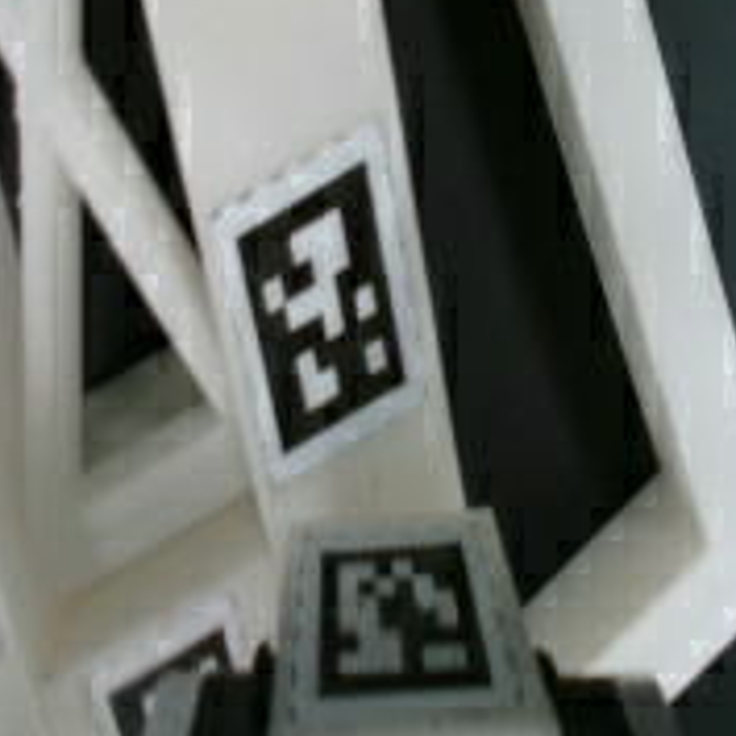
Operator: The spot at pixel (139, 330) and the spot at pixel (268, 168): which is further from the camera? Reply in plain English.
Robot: The spot at pixel (139, 330).
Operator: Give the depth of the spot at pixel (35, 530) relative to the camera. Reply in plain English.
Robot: 10.8 cm, roughly.
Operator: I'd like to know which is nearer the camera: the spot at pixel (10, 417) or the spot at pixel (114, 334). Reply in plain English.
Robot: The spot at pixel (10, 417).
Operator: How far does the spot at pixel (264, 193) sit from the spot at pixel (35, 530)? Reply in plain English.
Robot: Close to 5.2 cm.
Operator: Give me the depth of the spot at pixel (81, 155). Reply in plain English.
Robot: The camera is 9.9 cm from the spot at pixel (81, 155).
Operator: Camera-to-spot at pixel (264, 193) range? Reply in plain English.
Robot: Its depth is about 9.3 cm.
